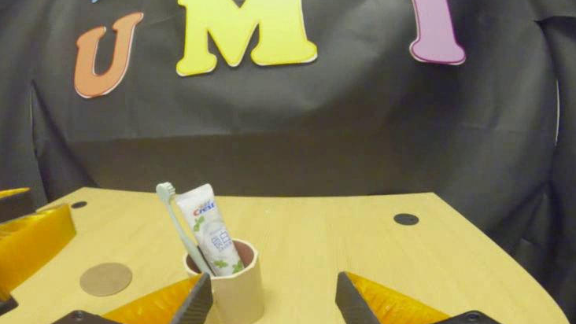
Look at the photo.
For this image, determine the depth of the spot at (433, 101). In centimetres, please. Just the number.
49.8
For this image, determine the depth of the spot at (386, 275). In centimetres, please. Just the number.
31.4
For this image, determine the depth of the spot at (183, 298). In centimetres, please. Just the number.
10.2
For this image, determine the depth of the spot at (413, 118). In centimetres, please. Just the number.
52.3
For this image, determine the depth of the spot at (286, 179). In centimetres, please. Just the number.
61.4
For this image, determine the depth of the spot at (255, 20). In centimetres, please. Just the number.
52.4
